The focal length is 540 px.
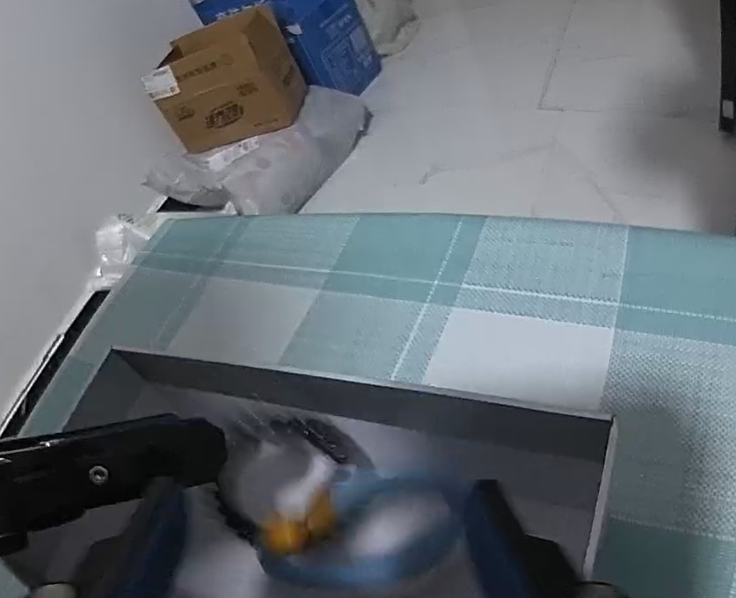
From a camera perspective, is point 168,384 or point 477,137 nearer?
point 168,384

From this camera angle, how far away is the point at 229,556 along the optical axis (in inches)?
7.19

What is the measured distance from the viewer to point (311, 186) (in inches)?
41.72

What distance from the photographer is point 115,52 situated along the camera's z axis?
0.978 m

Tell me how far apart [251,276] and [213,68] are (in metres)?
0.823

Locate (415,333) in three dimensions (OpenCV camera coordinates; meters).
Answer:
(0.020, 0.015, 0.230)

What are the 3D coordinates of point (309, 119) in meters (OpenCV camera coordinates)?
(-0.114, -0.370, 1.066)

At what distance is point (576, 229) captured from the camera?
0.236 meters

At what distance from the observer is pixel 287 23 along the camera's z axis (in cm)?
108.0

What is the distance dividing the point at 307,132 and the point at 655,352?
0.959 m

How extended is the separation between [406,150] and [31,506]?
105.9cm

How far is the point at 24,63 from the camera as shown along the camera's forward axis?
80.6cm

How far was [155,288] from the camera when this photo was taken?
1.039 feet

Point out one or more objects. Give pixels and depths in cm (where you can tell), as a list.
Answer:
- black beaded bracelet (328, 436)
- yellow charm (289, 534)
- grey tray (368, 398): 14.8 cm

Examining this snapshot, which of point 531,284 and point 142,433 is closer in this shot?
point 142,433

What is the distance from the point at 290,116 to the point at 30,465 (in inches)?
40.66

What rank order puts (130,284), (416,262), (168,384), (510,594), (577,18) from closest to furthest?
(510,594)
(168,384)
(416,262)
(130,284)
(577,18)

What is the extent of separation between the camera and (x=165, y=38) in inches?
42.73
